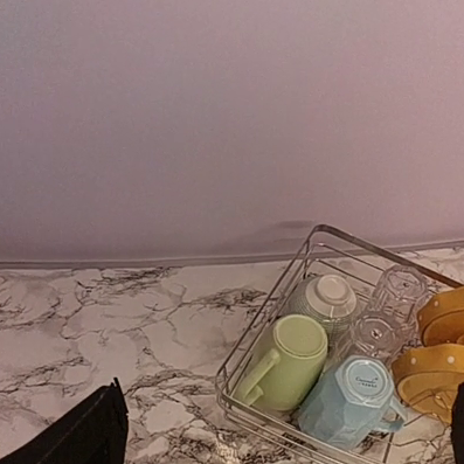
Reading the camera's view from left to right, is the gripper reached before the light blue mug? Format: JSON Answer: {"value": "yes"}
Where, left or right, would the light blue mug be in a top-bottom flipped copy of the picture? Format: JSON Answer: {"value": "right"}
